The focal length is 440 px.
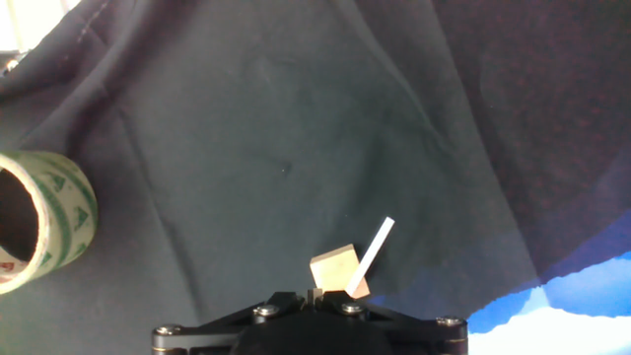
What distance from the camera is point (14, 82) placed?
1.019ft

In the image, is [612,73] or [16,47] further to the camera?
[16,47]

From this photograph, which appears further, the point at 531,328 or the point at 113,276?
the point at 113,276

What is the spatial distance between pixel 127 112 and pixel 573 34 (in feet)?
1.03

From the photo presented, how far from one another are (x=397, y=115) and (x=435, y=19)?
72 millimetres

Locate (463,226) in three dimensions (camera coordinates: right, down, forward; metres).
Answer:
(0.098, 0.036, 0.301)

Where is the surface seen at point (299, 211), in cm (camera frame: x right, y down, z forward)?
(-1.3, 2.7, 30.9)

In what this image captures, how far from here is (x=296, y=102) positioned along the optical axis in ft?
1.03

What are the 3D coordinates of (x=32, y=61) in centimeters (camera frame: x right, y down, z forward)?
(-19.8, -7.7, 30.8)

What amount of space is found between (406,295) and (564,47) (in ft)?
0.65

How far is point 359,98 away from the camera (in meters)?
0.31

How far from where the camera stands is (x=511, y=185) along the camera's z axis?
301 mm

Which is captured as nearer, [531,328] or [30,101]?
[531,328]

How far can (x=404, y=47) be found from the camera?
1.020 feet

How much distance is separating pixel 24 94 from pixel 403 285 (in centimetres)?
29.8

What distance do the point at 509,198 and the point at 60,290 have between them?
31.8cm

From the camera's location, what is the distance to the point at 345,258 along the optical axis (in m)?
0.28

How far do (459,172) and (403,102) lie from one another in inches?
2.42

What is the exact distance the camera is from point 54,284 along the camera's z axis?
317 millimetres

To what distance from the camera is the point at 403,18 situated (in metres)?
0.31

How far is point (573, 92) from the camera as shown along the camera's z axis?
302 millimetres
